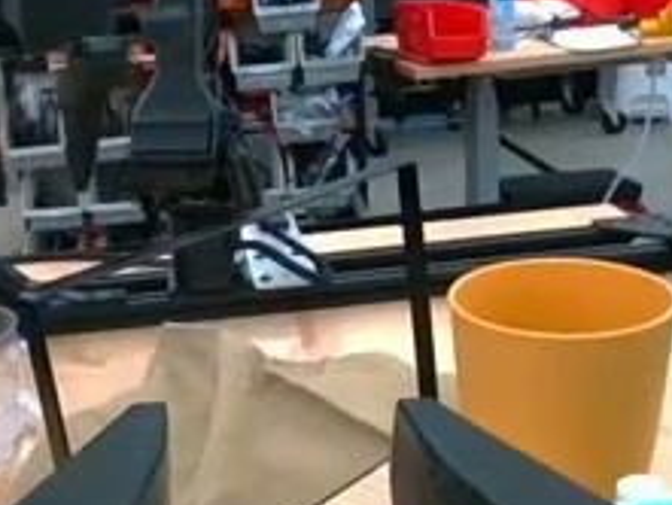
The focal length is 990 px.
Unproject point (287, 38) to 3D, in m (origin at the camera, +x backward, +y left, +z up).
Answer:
(-2.111, 0.111, 0.454)

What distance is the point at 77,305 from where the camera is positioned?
2.306 ft

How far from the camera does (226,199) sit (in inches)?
28.22

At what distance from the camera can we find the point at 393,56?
2300 millimetres

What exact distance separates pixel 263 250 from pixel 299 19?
4.662 feet

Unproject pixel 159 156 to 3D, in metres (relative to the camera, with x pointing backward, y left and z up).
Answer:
(-0.672, 0.123, 0.066)

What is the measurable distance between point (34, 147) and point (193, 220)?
1.528m

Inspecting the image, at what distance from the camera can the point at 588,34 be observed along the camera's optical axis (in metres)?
2.356

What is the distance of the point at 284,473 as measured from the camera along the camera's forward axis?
1.581 feet

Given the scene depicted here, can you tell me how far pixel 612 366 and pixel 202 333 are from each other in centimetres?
30.7

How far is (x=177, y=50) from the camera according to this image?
0.669 m

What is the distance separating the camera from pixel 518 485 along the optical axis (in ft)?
0.279

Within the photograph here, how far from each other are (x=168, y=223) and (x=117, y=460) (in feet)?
2.110

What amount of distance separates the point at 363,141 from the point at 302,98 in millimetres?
235

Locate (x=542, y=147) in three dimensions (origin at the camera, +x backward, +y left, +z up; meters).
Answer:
(-3.893, -0.756, 0.394)

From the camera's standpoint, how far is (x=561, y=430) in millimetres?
342

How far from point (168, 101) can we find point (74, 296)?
0.528 feet

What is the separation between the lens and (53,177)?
7.158ft
